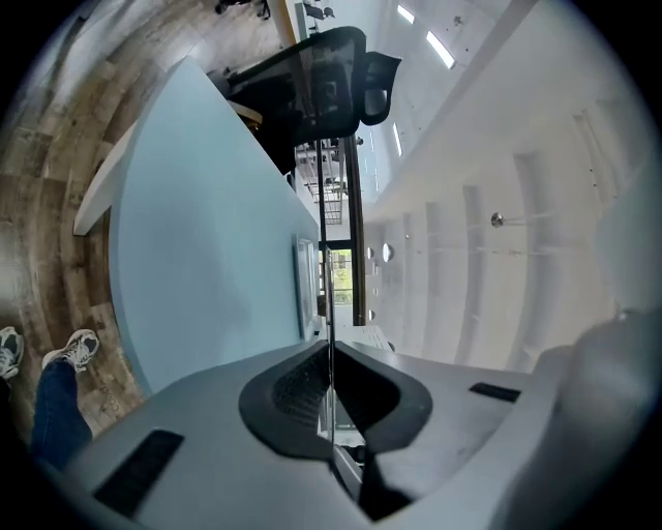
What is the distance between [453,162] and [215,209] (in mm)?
3364

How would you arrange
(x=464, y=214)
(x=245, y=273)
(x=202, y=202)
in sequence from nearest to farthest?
(x=202, y=202) < (x=245, y=273) < (x=464, y=214)

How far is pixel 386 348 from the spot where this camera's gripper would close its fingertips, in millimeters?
424

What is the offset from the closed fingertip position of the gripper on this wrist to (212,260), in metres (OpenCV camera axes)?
(-0.120, -0.059, 0.020)

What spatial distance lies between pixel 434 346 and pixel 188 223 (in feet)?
17.161

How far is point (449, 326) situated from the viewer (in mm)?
3227

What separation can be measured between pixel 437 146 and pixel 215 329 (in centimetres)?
303.9

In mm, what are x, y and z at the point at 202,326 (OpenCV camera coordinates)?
(-111, 53, 110)

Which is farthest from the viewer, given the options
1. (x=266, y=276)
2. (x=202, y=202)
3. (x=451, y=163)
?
(x=451, y=163)

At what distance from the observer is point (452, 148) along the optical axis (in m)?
1.670

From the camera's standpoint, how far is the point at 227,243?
15.3 cm

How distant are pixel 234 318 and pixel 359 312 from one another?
86.7cm

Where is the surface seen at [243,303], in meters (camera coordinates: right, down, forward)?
(-0.106, 0.047, 0.178)

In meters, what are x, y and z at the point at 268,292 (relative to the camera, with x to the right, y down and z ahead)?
(-0.101, 0.044, 0.248)

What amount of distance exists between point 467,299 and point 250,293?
413.0cm

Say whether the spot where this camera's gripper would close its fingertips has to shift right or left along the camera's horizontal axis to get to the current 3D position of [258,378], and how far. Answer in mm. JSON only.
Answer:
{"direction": "left", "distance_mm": 41}

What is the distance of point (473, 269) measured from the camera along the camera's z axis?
2.610 metres

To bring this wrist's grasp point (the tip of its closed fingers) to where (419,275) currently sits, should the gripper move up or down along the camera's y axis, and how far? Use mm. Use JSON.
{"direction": "down", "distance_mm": 247}

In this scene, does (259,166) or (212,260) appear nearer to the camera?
(212,260)

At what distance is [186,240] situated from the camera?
0.100 metres

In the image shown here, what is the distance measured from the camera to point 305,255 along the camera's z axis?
506 millimetres

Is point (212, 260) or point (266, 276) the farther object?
point (266, 276)

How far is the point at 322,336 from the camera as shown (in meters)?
0.575

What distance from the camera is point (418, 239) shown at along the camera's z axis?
14.026 feet

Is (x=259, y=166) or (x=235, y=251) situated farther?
(x=259, y=166)

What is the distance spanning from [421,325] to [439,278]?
1.623 meters

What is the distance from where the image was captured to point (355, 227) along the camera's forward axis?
0.902m
